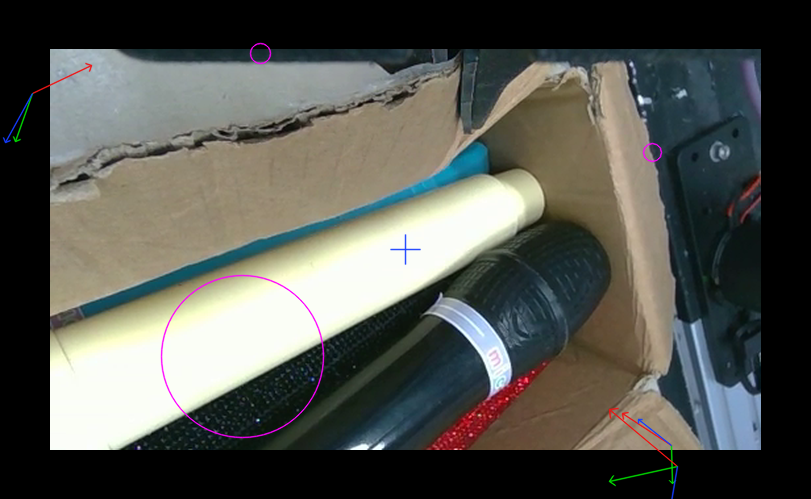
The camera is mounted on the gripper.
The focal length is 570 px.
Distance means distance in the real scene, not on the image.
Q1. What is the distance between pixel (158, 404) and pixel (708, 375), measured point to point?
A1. 409 millimetres.

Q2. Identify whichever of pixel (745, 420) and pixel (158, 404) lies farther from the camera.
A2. Pixel (745, 420).

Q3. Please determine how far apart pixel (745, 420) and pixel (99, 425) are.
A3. 481 millimetres.

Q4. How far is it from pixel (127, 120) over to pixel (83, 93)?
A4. 18 millimetres.

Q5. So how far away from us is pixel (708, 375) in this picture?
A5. 423 millimetres.

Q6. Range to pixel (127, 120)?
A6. 252 millimetres.

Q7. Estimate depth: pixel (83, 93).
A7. 244 millimetres.

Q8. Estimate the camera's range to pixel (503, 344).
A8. 183 millimetres.

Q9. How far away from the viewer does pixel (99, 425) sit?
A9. 141 millimetres.

